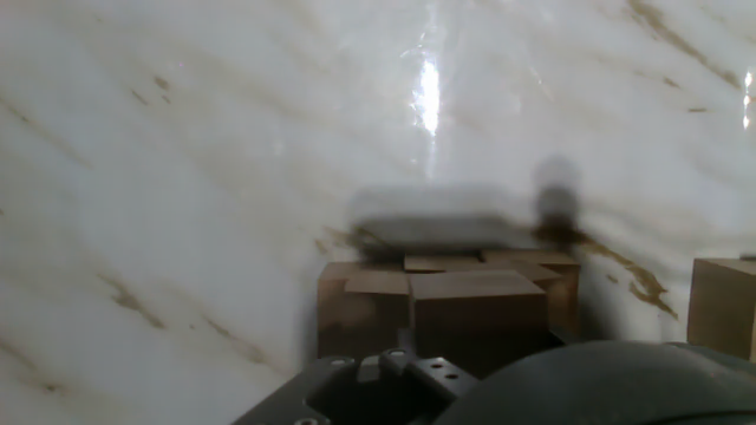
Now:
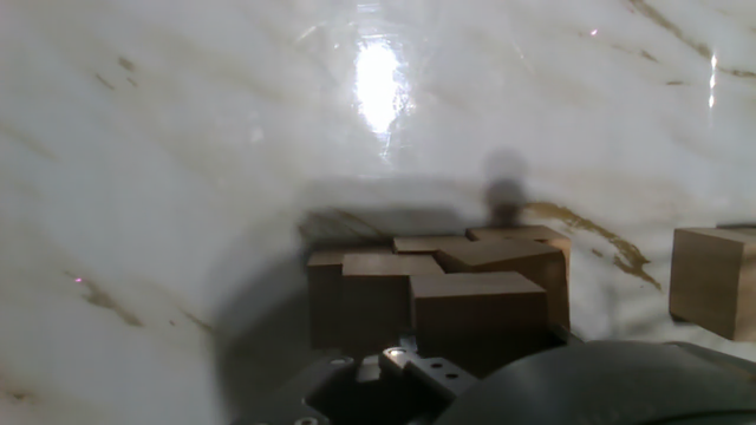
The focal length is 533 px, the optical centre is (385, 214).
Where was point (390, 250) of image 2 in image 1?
[399, 269]
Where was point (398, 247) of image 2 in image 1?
[407, 265]
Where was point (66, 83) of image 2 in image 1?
[105, 97]
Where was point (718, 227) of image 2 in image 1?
[742, 258]
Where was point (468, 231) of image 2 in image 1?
[479, 252]
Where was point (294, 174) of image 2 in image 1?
[313, 189]
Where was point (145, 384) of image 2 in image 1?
[165, 384]
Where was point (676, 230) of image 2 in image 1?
[695, 260]
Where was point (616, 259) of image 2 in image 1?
[631, 286]
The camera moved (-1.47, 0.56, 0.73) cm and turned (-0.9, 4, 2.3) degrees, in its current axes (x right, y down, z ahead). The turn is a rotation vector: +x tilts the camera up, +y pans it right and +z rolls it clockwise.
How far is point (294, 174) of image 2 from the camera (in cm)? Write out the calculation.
Same point in image 1: (313, 189)
Lens distortion: small
With the camera's turn undone = (313, 189) rotated by (0.9, -4, -2.3) degrees = (273, 184)
Parallax in x = 273 − 294 = -21 px
Pixels from centre = 273 − 385 = -112 px
Depth = (focal length × move right − pixels from centre × move ahead) / parallax = (533 × (-1.47) − (-112) × 0.73) / (-21) = (-783.51 − (-81.76)) / (-21) = -701.75 / (-21) = 33.4 cm
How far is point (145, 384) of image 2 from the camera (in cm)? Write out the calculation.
Same point in image 1: (165, 384)
Lens distortion: small
With the camera's turn undone = (165, 384) rotated by (0.9, -4, -2.3) degrees = (128, 390)
Parallax in x = 128 − 145 = -17 px
Pixels from centre = 128 − 385 = -257 px
Depth = (focal length × move right − pixels from centre × move ahead) / parallax = (533 × (-1.47) − (-257) × 0.73) / (-17) = (-783.51 − (-187.61)) / (-17) = -595.9 / (-17) = 35.1 cm
